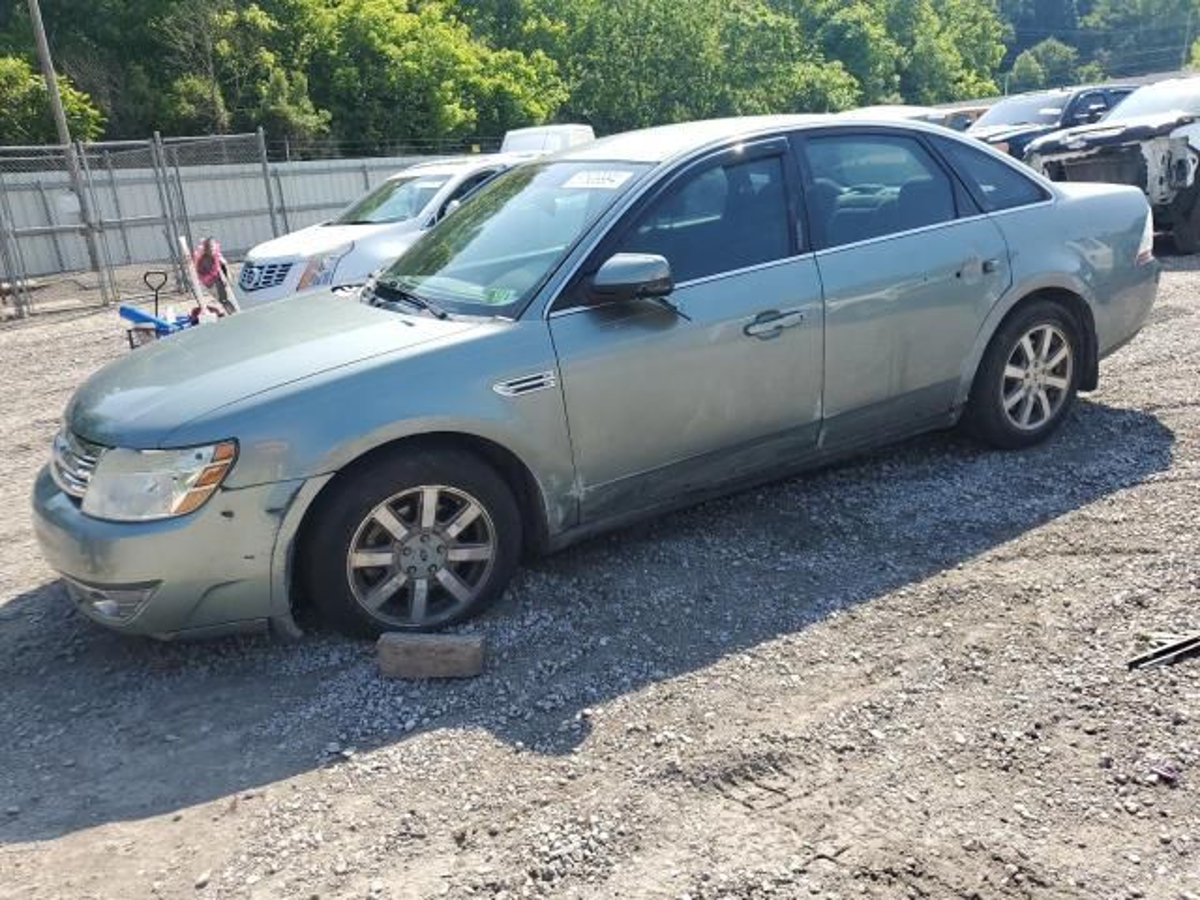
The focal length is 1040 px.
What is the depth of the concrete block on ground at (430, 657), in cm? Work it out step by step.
Edges: (375, 656), (485, 656)
Real size ~ 37.9 cm
Apparent size = 485 - 375 = 110 px
Depth = focal length * real size / apparent size = 1040 * 37.9 / 110 = 358.3 cm
